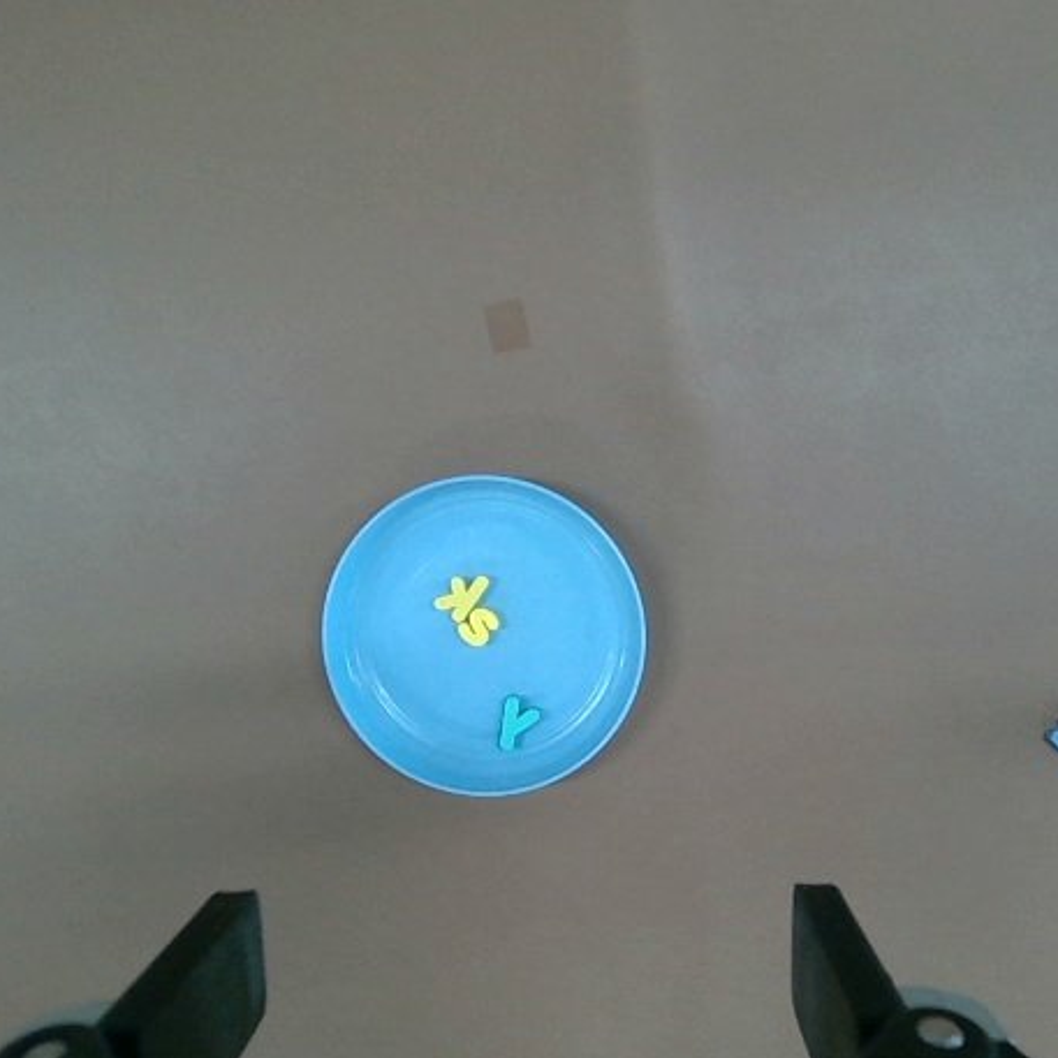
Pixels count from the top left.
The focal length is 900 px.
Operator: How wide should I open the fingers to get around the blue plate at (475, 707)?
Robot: 19.6 cm
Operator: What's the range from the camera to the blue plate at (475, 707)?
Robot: 56.7 cm
